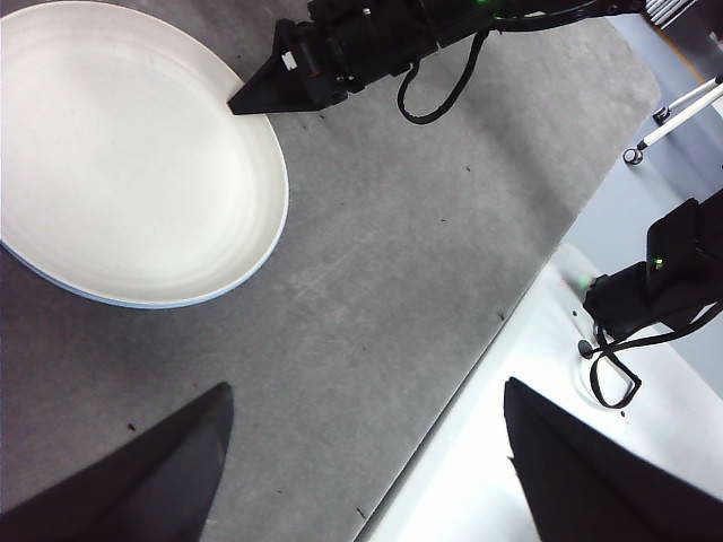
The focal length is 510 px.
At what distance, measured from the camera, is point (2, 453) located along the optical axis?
0.272 metres

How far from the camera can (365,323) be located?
0.409 metres

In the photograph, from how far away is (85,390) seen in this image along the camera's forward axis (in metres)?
0.301

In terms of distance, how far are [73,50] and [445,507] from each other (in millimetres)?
393

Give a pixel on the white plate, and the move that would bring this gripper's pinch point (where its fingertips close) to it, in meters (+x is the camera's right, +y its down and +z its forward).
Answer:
(125, 158), offset (-0.154, -0.101, 0.201)

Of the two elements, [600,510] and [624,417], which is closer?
[600,510]

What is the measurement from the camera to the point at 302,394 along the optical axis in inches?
14.28

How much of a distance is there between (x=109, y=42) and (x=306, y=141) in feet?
0.553

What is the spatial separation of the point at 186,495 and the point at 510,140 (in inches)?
22.31

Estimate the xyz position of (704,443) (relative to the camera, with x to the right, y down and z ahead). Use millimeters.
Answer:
(354, 182, 544)

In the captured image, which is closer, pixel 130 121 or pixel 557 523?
pixel 557 523

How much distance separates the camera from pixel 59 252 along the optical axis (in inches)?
10.96

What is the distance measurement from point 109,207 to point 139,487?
0.268m

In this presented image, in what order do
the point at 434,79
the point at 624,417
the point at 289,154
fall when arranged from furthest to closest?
the point at 434,79
the point at 624,417
the point at 289,154

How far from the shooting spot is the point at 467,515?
385mm

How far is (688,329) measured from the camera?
0.448 metres

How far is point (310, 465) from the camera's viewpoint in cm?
34.7

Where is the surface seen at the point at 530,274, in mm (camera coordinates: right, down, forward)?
(163, 3, 521)
